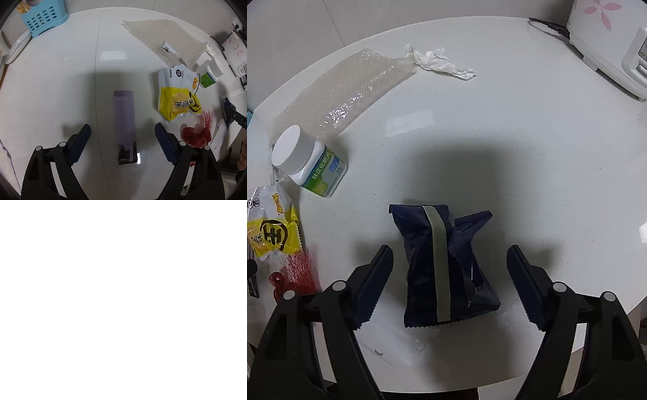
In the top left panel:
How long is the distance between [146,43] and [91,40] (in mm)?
115

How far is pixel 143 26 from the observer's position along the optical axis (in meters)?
0.182

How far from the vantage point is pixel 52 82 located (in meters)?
0.132

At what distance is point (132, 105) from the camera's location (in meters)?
0.133

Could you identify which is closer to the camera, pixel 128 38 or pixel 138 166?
pixel 138 166

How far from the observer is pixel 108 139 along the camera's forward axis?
11.9 cm

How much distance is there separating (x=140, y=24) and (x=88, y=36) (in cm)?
13.7

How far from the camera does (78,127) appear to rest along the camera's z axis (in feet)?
0.391

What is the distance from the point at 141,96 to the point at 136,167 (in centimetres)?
10.6

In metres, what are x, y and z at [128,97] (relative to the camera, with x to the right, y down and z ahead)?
(0.009, -0.005, 0.135)

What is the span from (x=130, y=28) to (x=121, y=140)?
230 millimetres

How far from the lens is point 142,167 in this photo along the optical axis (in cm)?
11.1

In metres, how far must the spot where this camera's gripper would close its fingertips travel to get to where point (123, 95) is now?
0.043

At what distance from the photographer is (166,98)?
111 mm

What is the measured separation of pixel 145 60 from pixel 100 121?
12.6 cm

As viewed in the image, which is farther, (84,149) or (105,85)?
(105,85)

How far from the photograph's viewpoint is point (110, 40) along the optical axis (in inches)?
6.38

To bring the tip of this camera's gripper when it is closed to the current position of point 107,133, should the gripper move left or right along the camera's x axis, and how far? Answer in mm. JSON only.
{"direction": "left", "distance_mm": 20}

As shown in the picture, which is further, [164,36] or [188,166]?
[164,36]

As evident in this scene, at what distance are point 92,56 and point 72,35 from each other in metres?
0.106

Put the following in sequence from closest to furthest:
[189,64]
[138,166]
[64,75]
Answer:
[138,166], [64,75], [189,64]

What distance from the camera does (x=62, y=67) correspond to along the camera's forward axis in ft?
0.460

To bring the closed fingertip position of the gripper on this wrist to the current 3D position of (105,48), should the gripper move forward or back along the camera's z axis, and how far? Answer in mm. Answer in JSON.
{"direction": "forward", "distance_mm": 25}

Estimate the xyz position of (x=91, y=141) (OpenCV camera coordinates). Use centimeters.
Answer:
(-4.2, 5.5, 11.6)

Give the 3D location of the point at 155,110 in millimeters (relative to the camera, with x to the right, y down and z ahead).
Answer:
(48, 14, 133)

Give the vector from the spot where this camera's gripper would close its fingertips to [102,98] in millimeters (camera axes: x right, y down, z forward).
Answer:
(-28, -39, 2)

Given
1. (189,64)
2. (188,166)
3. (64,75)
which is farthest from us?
(189,64)
